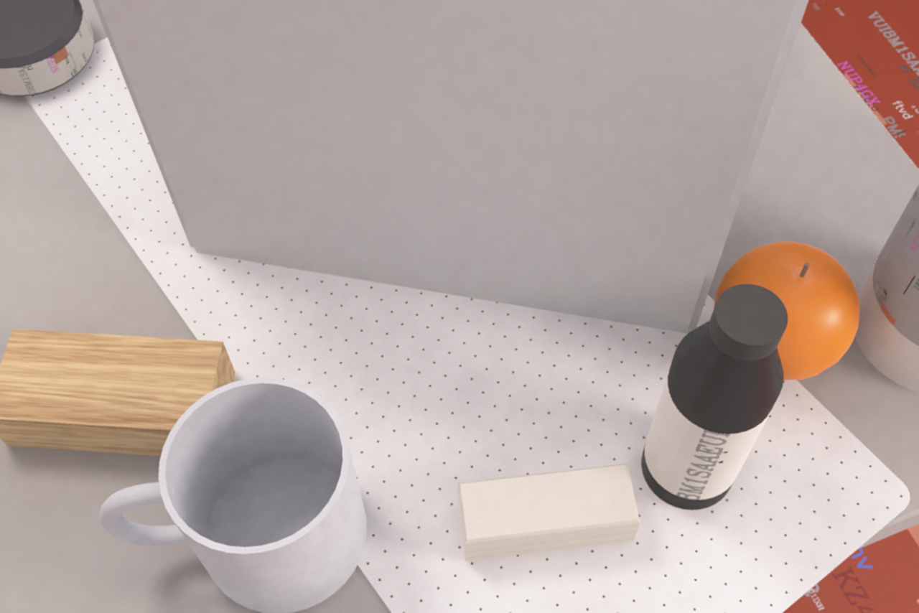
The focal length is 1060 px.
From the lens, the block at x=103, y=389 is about 56.5 cm away.
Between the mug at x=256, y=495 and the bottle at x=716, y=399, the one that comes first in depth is the bottle.
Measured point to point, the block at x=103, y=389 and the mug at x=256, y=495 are 9.9 cm apart.
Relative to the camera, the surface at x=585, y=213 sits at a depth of 54.3 cm.
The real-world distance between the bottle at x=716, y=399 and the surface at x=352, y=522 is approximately 18.1 cm.
